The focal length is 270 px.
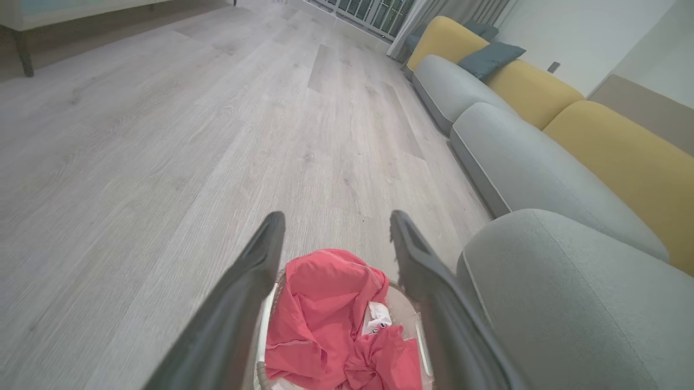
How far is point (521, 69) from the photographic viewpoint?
2.295 m

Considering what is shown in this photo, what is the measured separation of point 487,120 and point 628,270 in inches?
47.38

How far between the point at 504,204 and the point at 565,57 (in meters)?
2.153

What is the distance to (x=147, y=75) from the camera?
3.220ft

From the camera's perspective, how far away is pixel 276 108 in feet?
3.987

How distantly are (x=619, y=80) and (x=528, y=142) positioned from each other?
1345 mm

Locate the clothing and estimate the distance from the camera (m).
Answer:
[331,314], 0.507 m

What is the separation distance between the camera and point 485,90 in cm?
204.2

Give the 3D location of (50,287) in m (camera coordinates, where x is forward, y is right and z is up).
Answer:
(0.425, -0.503, -0.175)

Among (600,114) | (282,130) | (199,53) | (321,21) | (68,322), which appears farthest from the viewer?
(321,21)

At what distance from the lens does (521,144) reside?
4.261ft

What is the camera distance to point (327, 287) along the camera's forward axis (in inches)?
20.01

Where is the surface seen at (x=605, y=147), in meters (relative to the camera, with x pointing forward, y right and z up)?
(1.446, 1.489, 0.225)

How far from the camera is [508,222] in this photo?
2.278ft

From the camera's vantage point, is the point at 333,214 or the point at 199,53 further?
the point at 199,53

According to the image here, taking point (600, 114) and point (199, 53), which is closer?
point (199, 53)

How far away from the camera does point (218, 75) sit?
121.3 cm

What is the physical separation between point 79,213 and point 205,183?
267mm
